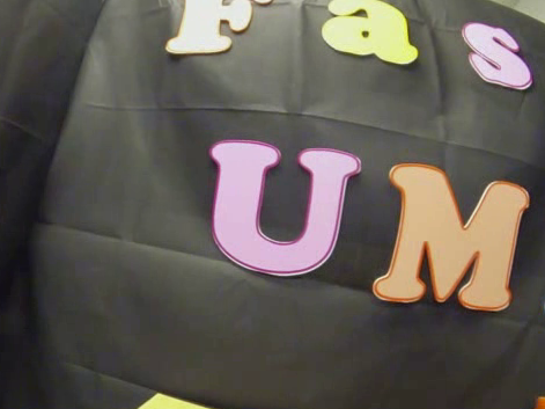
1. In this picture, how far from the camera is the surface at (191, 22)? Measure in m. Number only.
0.985
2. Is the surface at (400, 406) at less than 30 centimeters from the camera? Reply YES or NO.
NO
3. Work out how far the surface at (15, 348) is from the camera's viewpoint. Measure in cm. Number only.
63.5
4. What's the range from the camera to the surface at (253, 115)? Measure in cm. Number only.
85.2
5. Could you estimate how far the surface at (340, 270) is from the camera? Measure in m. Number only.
0.714
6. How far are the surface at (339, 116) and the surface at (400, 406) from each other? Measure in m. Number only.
0.692
